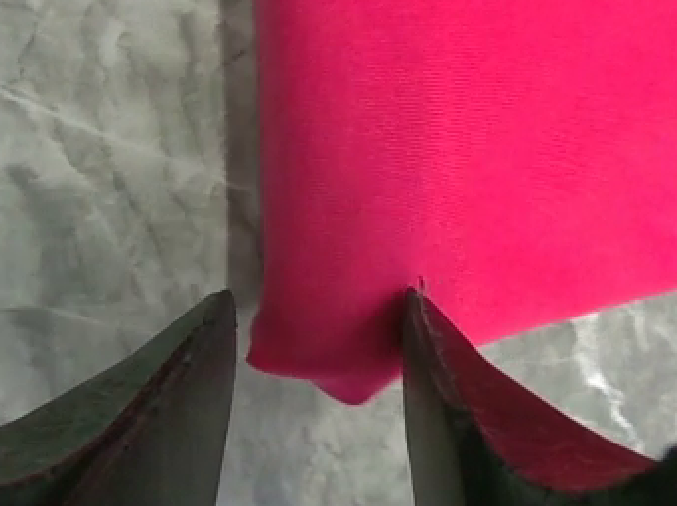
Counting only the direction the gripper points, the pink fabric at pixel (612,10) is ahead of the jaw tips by 58 millimetres.
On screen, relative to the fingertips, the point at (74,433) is lower.
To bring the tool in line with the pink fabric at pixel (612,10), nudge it right.
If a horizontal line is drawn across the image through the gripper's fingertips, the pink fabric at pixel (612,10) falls above it.
